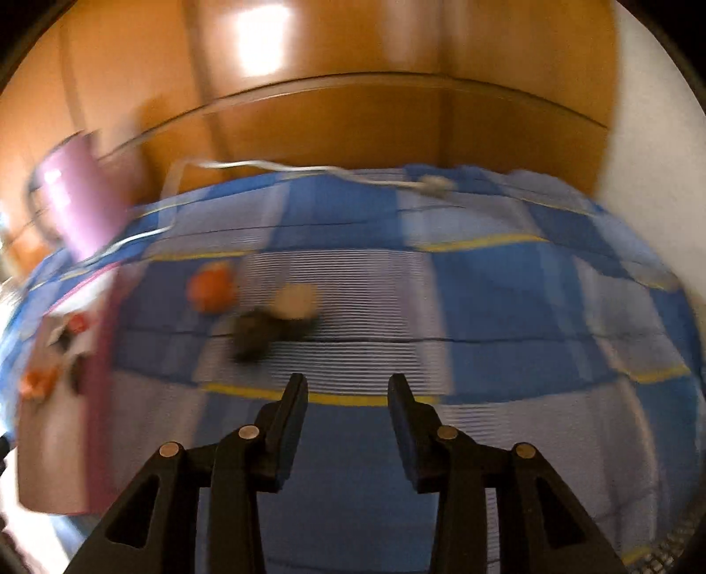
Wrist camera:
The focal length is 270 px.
Between the surface at (140, 315) and the surface at (494, 291), the distance is 0.344 meters.
Given the surface at (493, 140) and the surface at (140, 315), the farther one from the lens is the surface at (493, 140).
The distance from the camera to the surface at (494, 291) is 0.211 meters.
In the real scene, the surface at (530, 395) and the surface at (538, 354) are separated by 0.037 meters, point to point.
Of the surface at (530, 395) and the surface at (414, 419), the more remote from the camera is the surface at (530, 395).
The depth of the surface at (538, 354) is 0.168 meters.
The distance from the surface at (493, 140) to the surface at (414, 419) is 0.464 meters.
Along the camera's viewing axis, the surface at (339, 213) is 0.297 meters out.
